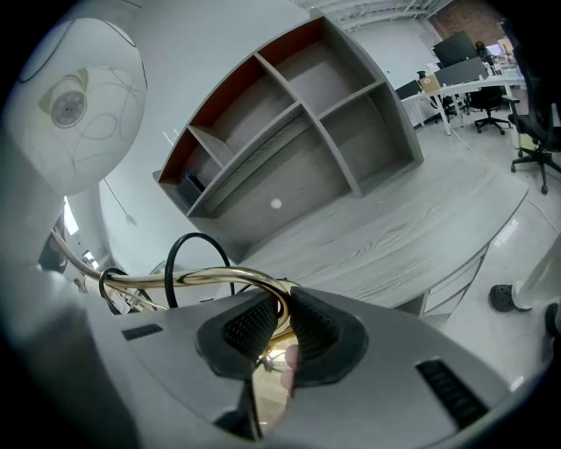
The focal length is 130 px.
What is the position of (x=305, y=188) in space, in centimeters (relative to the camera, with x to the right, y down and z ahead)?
(9.5, -13.9, 52.1)

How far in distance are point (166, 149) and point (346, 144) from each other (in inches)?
32.81

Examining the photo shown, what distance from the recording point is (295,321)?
0.317ft

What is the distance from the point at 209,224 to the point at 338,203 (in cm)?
57.3

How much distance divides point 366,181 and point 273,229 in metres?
0.450

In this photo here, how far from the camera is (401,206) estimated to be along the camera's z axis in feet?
0.787

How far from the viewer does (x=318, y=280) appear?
0.860 ft

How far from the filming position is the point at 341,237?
313 mm

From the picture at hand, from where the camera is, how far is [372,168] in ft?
1.404

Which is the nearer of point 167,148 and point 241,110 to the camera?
point 241,110

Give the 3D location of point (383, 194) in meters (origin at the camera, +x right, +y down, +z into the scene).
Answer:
(0.282, -0.079, 0.313)

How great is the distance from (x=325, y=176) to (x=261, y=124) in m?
0.309

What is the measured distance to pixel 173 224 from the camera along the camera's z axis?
0.750 meters

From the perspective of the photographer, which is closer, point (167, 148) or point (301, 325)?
point (301, 325)

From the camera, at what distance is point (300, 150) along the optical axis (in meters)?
0.447

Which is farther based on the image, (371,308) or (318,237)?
(318,237)

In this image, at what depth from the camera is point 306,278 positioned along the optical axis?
28.8 centimetres

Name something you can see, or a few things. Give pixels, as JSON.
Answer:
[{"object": "globe", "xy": [83, 106]}, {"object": "black cord", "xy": [169, 274]}, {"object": "shiny brass plate", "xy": [266, 394]}]
